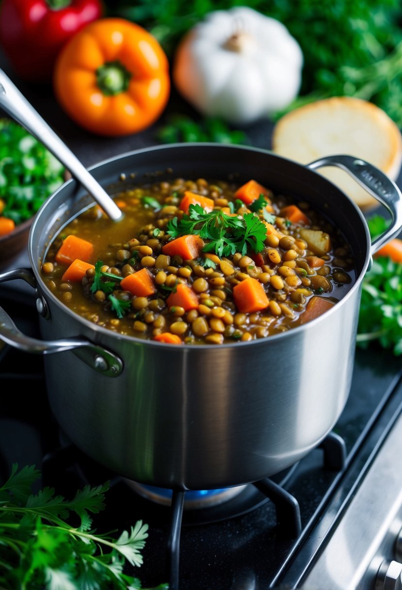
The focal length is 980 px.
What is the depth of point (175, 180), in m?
0.68
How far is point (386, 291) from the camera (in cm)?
72.3
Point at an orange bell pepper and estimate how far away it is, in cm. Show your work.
Location: (112, 78)
Edge pixels: (82, 28), (144, 128)
Span in pixels = √((144 − 82)² + (128 − 28)²) = 118 px
True span ≈ 10.5 cm
Distance from the camera = focal length × true span ÷ span in pixels = 980 × 10.5 ÷ 118 = 87.2 cm
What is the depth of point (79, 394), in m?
0.55
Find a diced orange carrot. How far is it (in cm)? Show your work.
Location: (184, 247)
Edge pixels: (162, 249), (204, 244)
Span in pixels = √((204 − 162)² + (249 − 244)²) = 42 px
True span ≈ 2.6 cm
Distance from the camera = focal length × true span ÷ span in pixels = 980 × 2.6 ÷ 42 = 60.7 cm
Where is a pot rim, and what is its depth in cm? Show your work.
Location: (184, 344)
Edge pixels: (28, 253), (370, 257)
Span in pixels = √((370 − 28)² + (257 − 253)²) = 342 px
True span ≈ 18.0 cm
Distance from the camera = focal length × true span ÷ span in pixels = 980 × 18.0 ÷ 342 = 51.6 cm
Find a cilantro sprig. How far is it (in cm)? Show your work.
Location: (221, 230)
Edge pixels: (168, 221), (265, 238)
Span in pixels = √((265 − 168)² + (238 − 221)²) = 98 px
True span ≈ 5.9 cm
Distance from the camera = focal length × true span ÷ span in pixels = 980 × 5.9 ÷ 98 = 59.0 cm
